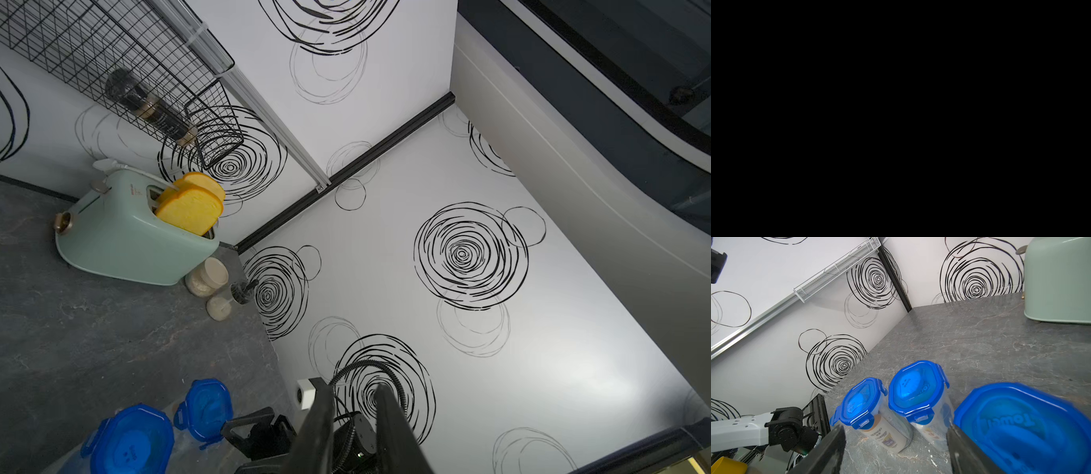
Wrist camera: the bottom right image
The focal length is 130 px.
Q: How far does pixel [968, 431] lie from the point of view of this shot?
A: roughly 11.5 cm
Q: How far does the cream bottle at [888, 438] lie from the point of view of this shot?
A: roughly 25.6 cm
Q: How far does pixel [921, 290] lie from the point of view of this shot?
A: roughly 76.1 cm
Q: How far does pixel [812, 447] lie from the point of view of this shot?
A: roughly 40.4 cm
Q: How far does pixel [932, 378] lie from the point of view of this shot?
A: roughly 17.7 cm
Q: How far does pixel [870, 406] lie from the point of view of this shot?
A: roughly 21.0 cm
